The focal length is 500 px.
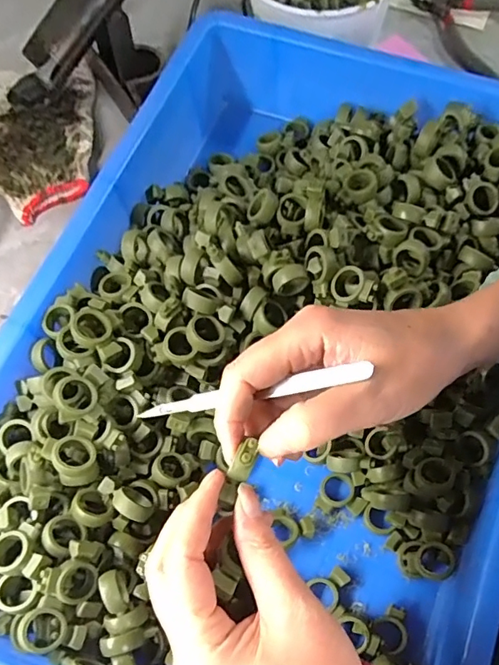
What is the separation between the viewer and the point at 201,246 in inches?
15.41

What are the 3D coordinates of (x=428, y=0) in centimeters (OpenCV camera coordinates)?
(21.1, -35.3, 65.9)

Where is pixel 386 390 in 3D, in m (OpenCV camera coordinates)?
(0.065, 0.031, 0.225)

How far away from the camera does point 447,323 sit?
0.826 ft

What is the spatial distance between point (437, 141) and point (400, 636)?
15.66 inches

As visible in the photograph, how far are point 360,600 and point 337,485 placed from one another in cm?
8.6

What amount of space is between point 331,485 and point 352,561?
5.9 cm

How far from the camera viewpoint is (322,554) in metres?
0.34

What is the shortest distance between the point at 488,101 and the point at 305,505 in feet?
1.24

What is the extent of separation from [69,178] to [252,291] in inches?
10.52

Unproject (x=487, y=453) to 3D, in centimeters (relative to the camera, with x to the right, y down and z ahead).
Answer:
(16.6, 8.7, 31.9)

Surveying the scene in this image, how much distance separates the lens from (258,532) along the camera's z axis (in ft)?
0.72

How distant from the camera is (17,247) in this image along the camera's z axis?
0.52 m

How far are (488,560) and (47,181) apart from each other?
52.1 centimetres

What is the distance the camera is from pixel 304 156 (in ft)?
1.65

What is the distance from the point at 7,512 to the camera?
12.16 inches

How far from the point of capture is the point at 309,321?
24.2cm

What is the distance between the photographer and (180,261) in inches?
15.52
